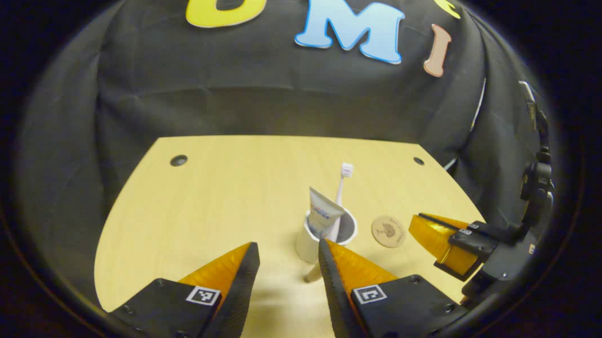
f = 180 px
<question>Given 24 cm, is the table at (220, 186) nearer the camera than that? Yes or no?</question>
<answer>No.</answer>
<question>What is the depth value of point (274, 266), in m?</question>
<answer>0.268 m.</answer>
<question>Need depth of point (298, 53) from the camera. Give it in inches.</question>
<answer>19.0 in.</answer>
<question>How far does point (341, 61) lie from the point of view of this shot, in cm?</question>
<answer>51.8 cm.</answer>
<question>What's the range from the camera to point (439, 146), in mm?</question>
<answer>885 mm.</answer>
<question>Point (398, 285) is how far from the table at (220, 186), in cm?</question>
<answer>42.7 cm.</answer>
